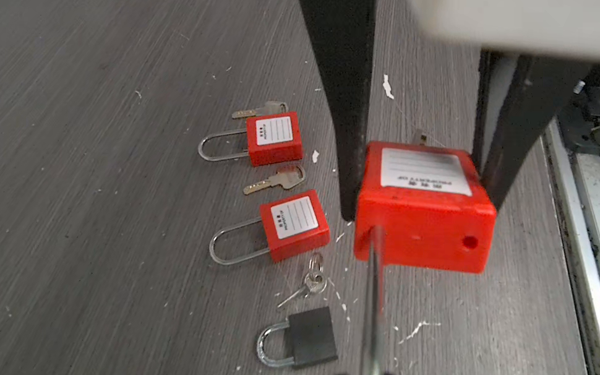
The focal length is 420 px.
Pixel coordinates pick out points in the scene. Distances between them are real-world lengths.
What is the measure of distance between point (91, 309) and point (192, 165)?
0.126 meters

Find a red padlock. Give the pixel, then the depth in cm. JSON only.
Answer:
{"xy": [423, 207], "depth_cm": 11.0}

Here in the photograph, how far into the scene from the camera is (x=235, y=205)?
352 millimetres

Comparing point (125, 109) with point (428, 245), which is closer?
point (428, 245)

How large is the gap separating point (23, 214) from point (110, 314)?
4.73 inches

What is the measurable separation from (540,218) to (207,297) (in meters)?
0.268

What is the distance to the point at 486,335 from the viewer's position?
10.91 inches

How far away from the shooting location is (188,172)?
376 mm

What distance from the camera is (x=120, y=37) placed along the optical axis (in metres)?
0.492

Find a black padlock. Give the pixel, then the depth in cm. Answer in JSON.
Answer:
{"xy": [304, 336], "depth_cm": 27.7}

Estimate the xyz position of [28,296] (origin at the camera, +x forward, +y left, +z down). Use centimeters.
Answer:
(32.6, 18.5, 6.9)

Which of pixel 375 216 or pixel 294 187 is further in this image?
pixel 294 187

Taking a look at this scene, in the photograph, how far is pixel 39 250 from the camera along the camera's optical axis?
13.65 inches

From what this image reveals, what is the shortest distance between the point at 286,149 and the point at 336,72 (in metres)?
0.255

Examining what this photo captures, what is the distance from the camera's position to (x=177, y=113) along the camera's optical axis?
41.6cm

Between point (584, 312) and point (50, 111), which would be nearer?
point (584, 312)

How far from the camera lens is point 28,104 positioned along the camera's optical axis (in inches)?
17.26

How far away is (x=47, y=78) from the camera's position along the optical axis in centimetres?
45.9

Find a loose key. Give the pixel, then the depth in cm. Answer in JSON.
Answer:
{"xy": [274, 181], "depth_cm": 36.1}

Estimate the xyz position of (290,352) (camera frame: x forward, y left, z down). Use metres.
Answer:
(0.284, 0.003, 0.101)
